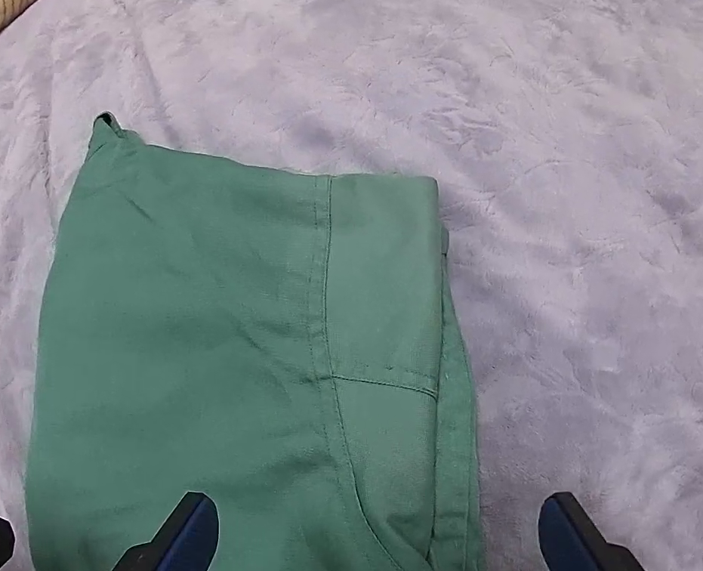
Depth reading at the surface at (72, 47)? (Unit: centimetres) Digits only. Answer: 42.9
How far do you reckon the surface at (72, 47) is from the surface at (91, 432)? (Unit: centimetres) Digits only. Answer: 47.4
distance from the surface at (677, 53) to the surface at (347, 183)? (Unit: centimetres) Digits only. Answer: 35.9
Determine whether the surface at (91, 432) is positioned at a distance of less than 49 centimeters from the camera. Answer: Yes.
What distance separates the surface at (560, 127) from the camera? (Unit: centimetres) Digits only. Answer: 29.9
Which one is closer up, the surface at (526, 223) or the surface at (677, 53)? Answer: surface at (526, 223)
